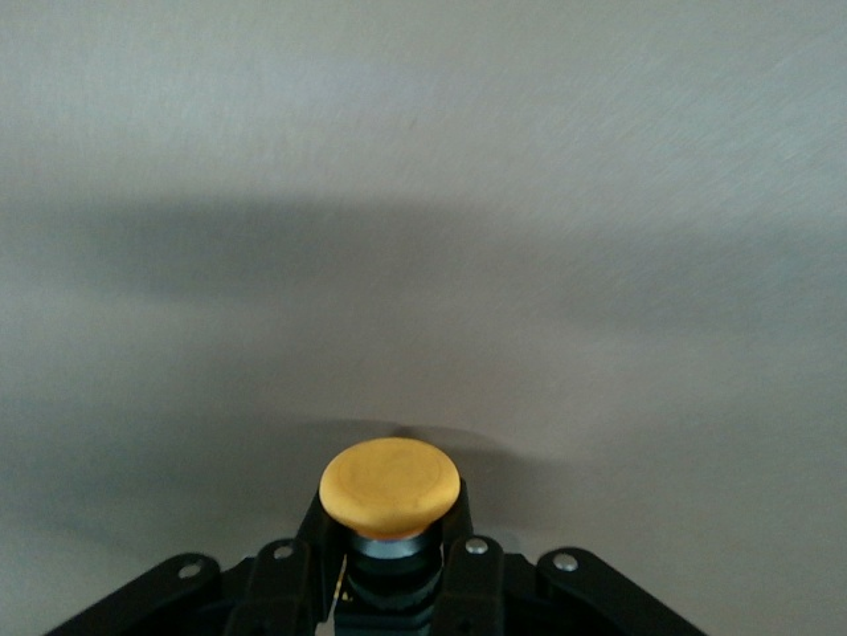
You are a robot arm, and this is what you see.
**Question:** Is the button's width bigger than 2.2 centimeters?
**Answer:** Yep

